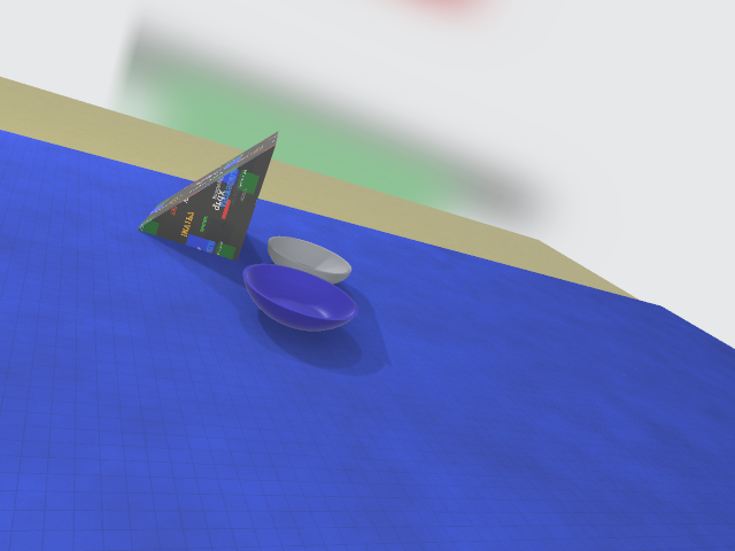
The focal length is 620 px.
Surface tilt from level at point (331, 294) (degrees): 55 deg
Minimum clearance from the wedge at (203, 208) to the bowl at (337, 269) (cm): 2.1 centimeters
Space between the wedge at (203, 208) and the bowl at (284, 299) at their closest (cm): 5.5 centimeters
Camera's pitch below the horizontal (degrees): 16 deg
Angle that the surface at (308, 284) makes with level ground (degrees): 55 deg
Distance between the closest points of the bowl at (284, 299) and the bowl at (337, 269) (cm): 1.9 centimeters
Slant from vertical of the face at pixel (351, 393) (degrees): 90 deg
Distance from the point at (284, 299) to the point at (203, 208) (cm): 11.3 centimeters
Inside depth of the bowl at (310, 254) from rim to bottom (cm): 1.9 centimeters
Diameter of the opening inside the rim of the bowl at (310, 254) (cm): 7.8 centimeters
